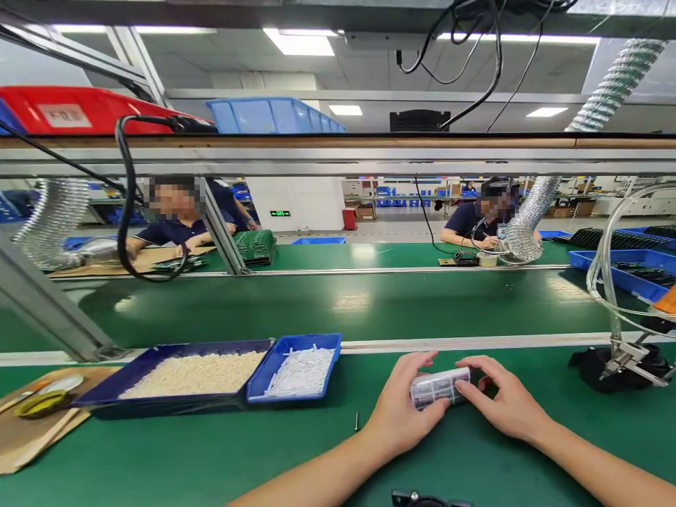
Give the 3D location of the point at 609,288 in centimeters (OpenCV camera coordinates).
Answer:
(40.4, 7.3, 22.6)

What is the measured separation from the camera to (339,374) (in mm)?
445

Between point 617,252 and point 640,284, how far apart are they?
23.8cm

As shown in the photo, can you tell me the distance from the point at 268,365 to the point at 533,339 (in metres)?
0.53

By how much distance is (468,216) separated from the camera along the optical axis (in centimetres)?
111.8

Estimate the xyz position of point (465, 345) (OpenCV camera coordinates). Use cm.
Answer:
(26.1, 26.0, 40.6)

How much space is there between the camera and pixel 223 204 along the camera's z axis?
2.17 metres

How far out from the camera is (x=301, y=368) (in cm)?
45.7

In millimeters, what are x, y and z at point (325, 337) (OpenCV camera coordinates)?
(-20, 227, 479)

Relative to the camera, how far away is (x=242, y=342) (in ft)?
1.73

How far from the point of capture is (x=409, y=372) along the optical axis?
0.974 feet

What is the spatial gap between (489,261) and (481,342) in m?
0.53

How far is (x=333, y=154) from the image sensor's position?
0.32m

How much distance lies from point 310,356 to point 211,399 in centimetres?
15.0

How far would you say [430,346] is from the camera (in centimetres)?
44.2

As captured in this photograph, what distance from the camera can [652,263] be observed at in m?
0.55
